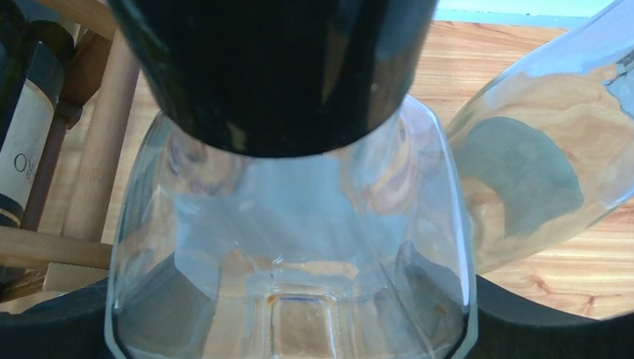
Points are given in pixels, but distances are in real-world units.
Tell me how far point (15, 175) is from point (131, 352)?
12.1cm

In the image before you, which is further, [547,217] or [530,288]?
[530,288]

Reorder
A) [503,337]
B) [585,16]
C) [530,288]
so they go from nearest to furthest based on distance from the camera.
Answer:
[503,337] < [530,288] < [585,16]

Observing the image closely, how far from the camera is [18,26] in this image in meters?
0.165

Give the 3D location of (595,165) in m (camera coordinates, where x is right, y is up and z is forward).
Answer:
(0.108, 0.005, 0.149)

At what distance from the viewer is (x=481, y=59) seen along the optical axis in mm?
381

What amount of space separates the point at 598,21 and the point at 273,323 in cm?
14.2

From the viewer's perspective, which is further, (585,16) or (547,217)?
(585,16)

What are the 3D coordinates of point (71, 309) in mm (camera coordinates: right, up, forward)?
(-45, -24, 72)

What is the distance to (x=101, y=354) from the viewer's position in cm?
6.7

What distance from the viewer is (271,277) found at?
78 mm

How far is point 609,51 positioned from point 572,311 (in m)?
0.237

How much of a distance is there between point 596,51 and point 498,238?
10.2cm

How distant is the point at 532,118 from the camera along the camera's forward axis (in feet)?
0.510

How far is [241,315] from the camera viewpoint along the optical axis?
0.075 m

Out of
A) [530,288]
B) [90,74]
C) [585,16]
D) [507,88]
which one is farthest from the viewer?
[585,16]

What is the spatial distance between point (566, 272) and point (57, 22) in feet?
1.200

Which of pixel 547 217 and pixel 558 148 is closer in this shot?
pixel 558 148

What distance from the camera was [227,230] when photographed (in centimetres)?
8.4

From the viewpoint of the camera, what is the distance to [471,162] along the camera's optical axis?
0.186 metres

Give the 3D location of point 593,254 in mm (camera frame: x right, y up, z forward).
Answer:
(221, -60, 307)

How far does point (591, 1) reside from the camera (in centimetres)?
41.1

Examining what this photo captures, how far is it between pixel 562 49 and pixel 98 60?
0.205 meters
